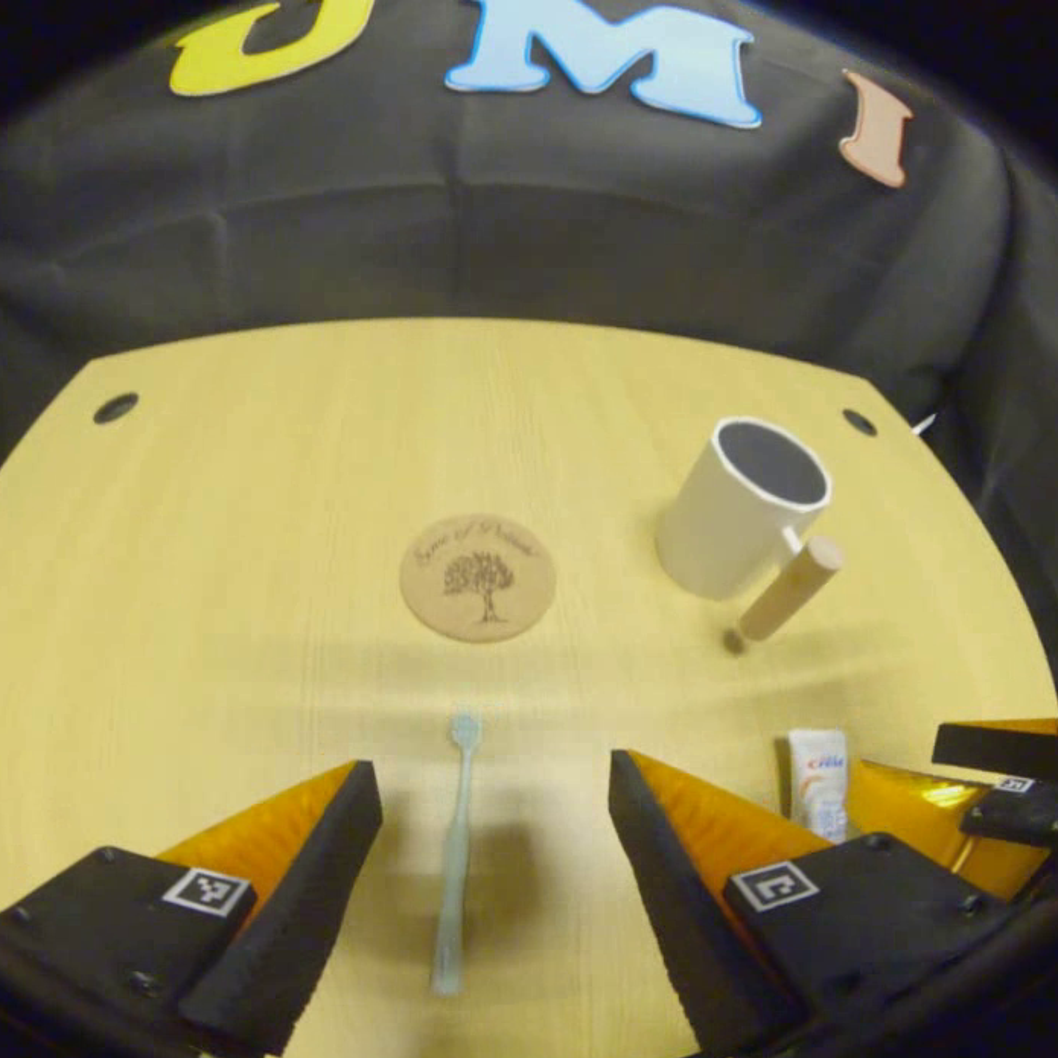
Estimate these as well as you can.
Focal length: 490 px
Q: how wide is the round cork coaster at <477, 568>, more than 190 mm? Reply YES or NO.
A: NO
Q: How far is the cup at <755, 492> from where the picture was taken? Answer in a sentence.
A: From where the picture was taken, the cup at <755, 492> is about 23.3 cm away.
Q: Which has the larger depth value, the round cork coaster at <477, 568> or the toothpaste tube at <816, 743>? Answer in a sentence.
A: Seen from the camera, of the round cork coaster at <477, 568> and the toothpaste tube at <816, 743> the further one is the round cork coaster.
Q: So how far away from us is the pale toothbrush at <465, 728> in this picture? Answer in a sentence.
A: The pale toothbrush at <465, 728> lies at roughly 25.0 cm from the camera.
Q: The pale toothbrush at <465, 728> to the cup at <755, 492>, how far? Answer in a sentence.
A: A straight line from the pale toothbrush at <465, 728> to the cup at <755, 492> would be 21.4 cm long.
